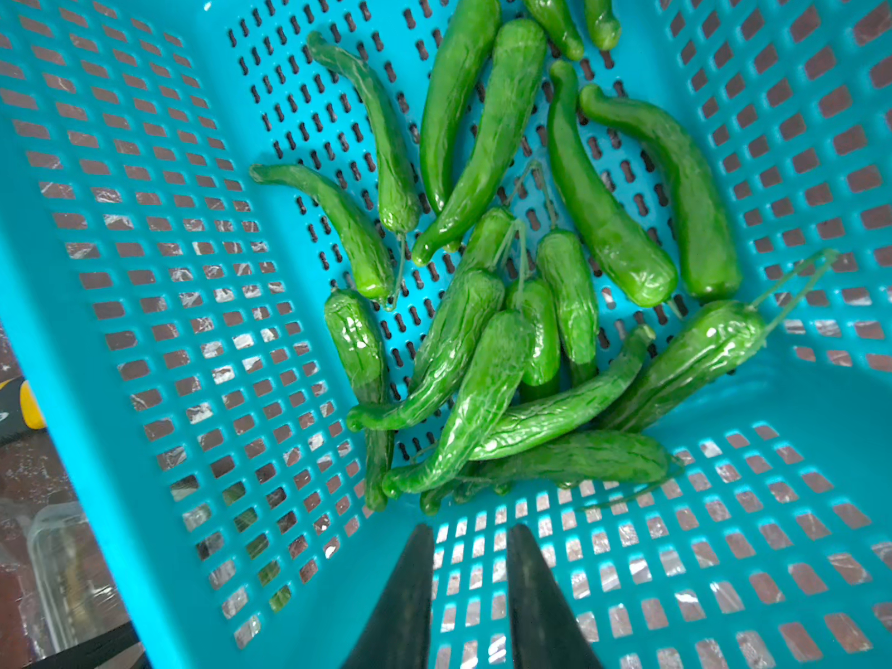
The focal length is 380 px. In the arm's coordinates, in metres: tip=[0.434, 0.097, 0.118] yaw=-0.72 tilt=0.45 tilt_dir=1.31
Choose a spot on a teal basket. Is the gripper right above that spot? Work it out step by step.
Teal basket: at (824, 544)
Where the gripper would land: (502, 449)
Error right in the image ~ 0.099 m
Error up in the image ~ -0.010 m
Image right, in the arm's axes = (cos(yaw), sin(yaw)) = (cos(-0.72), sin(-0.72)) = (0.752, -0.659)
Image up, in the arm's axes = (-sin(yaw), cos(yaw)) = (0.659, 0.752)
Move = error right * image right + error up * image up = 0.099 * (0.752, -0.659) + (-0.010) * (0.659, 0.752) = (0.068, -0.073) m
Goal = tip + move = (0.434, 0.097) + (0.068, -0.073) = (0.502, 0.024) m
Length of the move = sqrt(0.068**2 + (-0.073)**2) = 0.100 m
Lined up (within 0.02 m)? 0.100 >= 0.02, so no
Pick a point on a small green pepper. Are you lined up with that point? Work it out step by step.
Small green pepper: at (639, 266)
Where the gripper would land: (502, 449)
Error right in the image ~ 0.054 m
Error up in the image ~ 0.071 m
Image right, in the arm's axes = (cos(yaw), sin(yaw)) = (cos(-0.72), sin(-0.72)) = (0.752, -0.659)
Image up, in the arm's axes = (-sin(yaw), cos(yaw)) = (0.659, 0.752)
Move = error right * image right + error up * image up = 0.054 * (0.752, -0.659) + 0.071 * (0.659, 0.752) = (0.087, 0.018) m
Goal = tip + move = (0.434, 0.097) + (0.087, 0.018) = (0.521, 0.115) m
Length of the move = sqrt(0.087**2 + 0.018**2) = 0.089 m
Lined up (within 0.02 m)? 0.089 >= 0.02, so no
